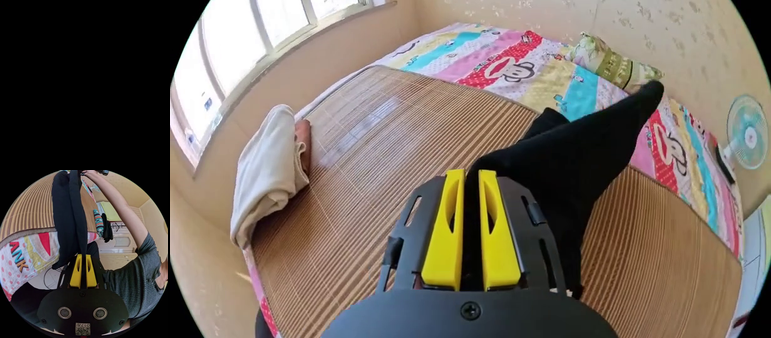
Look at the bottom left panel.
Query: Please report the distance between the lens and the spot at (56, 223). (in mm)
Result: 114 mm.
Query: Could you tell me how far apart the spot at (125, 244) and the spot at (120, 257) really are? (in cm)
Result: 124.6 cm.
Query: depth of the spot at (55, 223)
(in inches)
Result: 4.4 in.
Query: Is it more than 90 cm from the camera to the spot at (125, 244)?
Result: Yes.
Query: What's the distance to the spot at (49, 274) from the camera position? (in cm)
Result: 73.1 cm.
